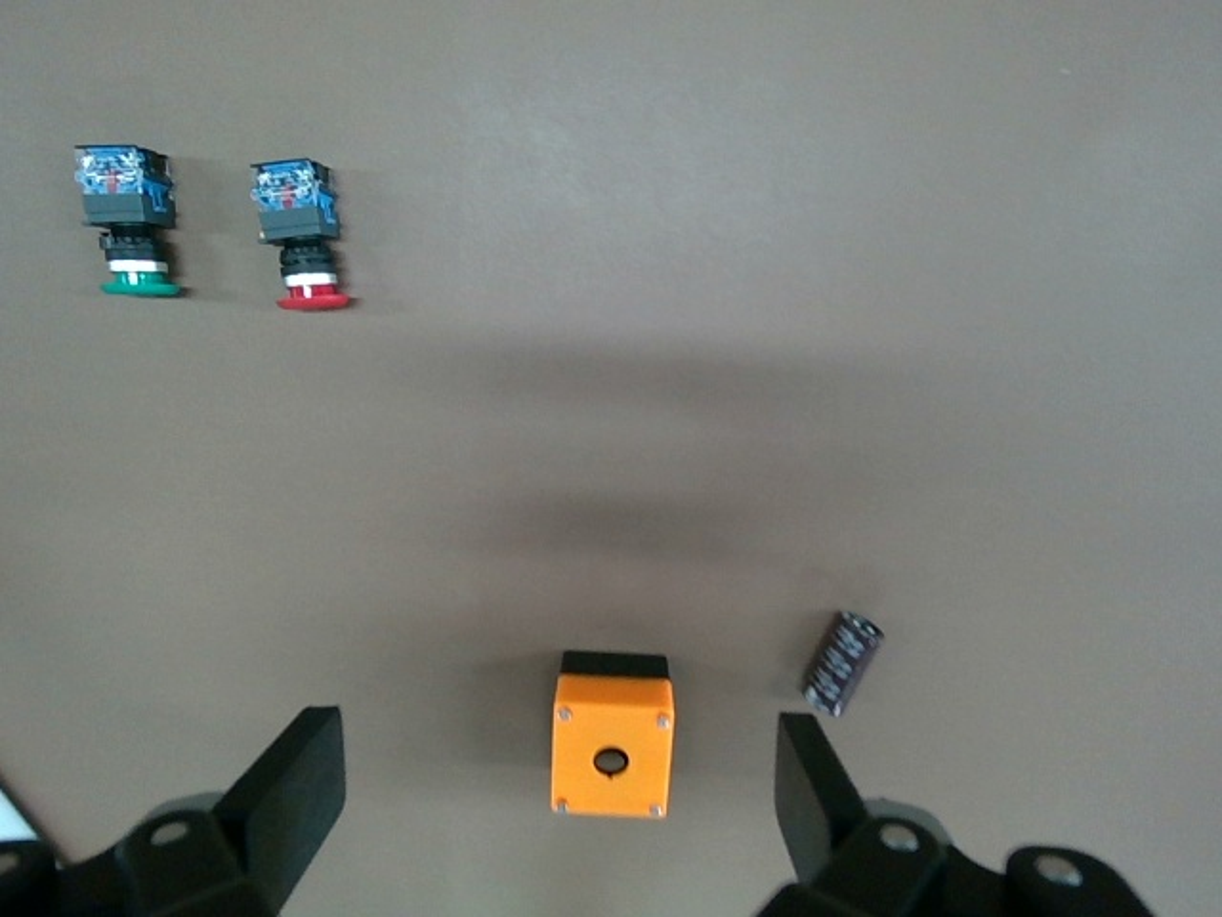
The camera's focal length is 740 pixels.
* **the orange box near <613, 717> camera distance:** 44.1 cm
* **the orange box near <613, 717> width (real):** 7.1 cm
